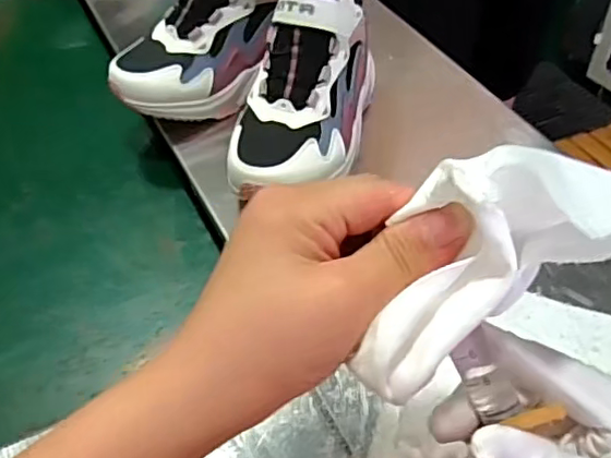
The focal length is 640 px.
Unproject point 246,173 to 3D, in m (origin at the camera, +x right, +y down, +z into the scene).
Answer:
(-0.046, -0.041, 0.485)

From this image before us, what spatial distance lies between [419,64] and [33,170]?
39.3 cm

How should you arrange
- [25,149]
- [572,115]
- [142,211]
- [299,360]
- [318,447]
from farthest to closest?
1. [572,115]
2. [25,149]
3. [142,211]
4. [318,447]
5. [299,360]

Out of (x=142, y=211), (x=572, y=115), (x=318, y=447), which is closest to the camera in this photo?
(x=318, y=447)

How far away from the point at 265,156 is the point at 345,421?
0.673 ft

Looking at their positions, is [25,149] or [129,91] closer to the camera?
[129,91]

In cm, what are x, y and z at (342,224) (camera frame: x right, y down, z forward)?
(1.3, -0.1, 23.8)

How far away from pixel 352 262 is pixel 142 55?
0.42 m

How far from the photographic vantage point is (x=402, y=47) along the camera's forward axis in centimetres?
67.4

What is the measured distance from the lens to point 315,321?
8.57 inches

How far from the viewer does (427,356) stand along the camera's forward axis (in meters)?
0.22

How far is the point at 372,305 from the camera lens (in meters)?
0.23

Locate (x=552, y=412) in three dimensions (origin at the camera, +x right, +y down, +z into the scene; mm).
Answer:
(91, 68, 238)

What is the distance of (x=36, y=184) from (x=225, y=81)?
0.666 feet

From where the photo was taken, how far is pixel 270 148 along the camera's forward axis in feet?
1.60

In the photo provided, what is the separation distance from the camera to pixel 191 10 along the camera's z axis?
0.58 m

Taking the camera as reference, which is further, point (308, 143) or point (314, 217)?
point (308, 143)

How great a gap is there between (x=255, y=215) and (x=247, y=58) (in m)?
0.39

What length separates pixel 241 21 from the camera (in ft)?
1.92

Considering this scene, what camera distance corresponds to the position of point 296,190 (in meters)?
0.24

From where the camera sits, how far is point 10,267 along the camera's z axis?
1.729 feet

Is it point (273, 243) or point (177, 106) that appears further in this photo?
point (177, 106)

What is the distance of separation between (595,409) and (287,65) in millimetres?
346
